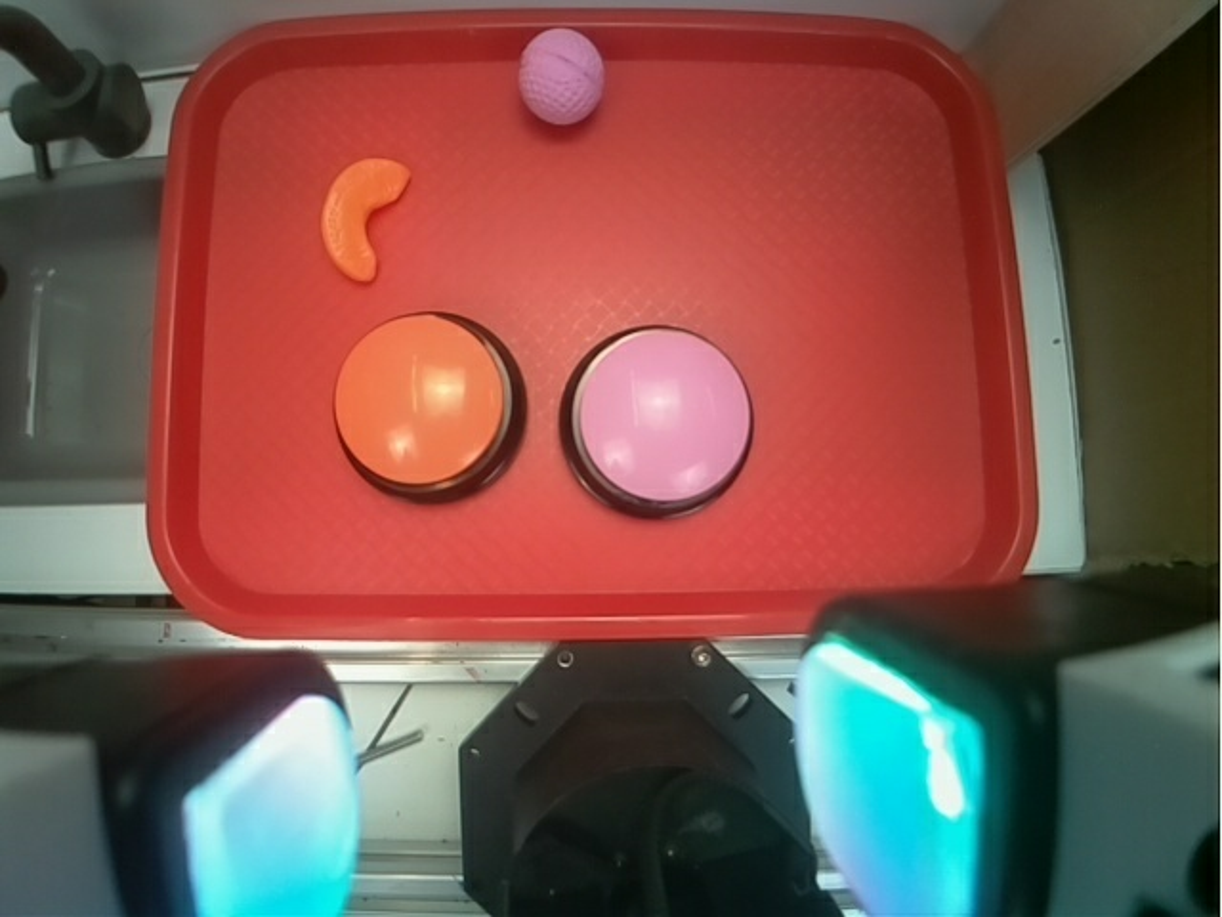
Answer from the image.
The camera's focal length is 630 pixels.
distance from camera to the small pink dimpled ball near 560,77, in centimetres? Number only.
27.9
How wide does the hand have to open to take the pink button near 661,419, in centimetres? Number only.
8.6
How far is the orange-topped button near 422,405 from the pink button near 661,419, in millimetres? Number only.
105
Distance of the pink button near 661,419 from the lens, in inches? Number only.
11.0
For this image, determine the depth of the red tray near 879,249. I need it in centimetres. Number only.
30.7
